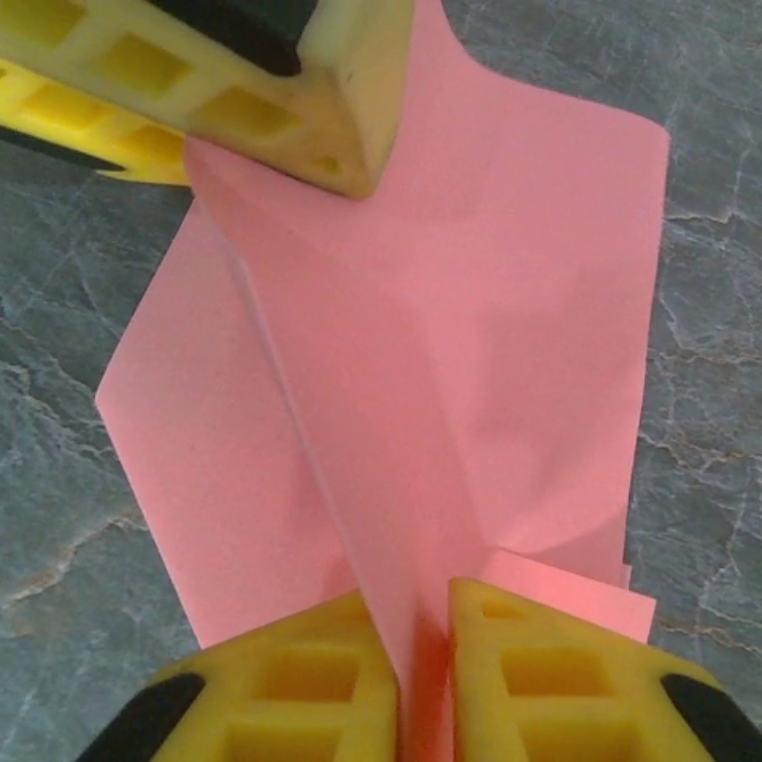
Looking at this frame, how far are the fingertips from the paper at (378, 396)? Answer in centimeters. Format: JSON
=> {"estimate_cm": 4.0}
